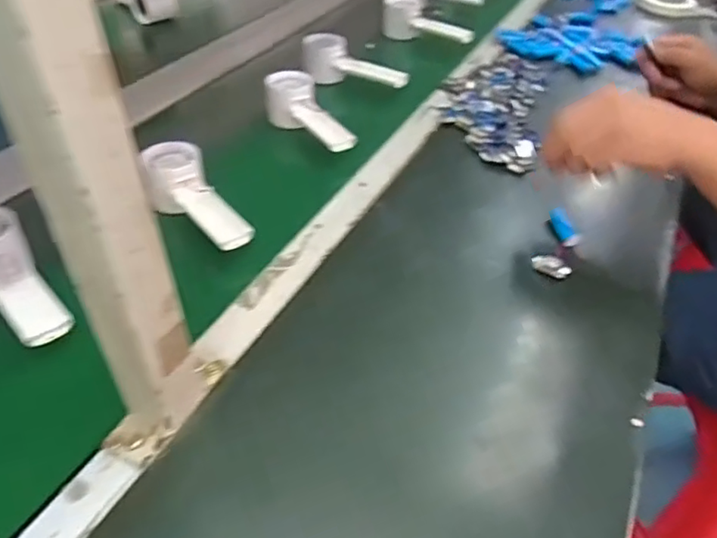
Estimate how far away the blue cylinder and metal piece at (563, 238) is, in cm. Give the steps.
Edges: (564, 210), (539, 273)
Real size ≈ 7.0 cm
Size in the image = √((564 - 539)² + (273 - 210)²) = 68 px
Focal length ≈ 590 px
Depth = focal length × real size / size in the image = 590 × 7.0 / 68 = 60.7 cm
